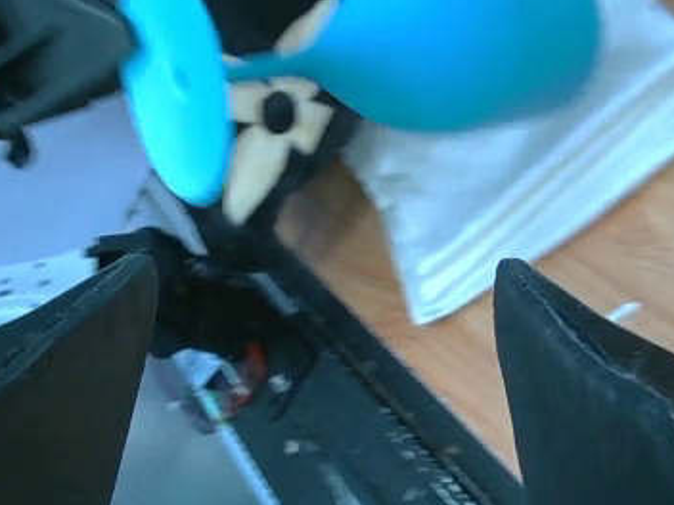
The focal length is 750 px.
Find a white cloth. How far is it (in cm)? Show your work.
Pixel: (468, 201)
Endpoints: (397, 268), (666, 9)
Size in pixels = sqrt((666 - 397)**2 + (268 - 9)**2) = 373 px
Actual size ~ 24.3 cm
Distance = focal length * actual size / size in pixels = 750 * 24.3 / 373 = 48.9 cm
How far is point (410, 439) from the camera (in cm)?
49.9
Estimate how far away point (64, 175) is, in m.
0.845
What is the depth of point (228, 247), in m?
0.542
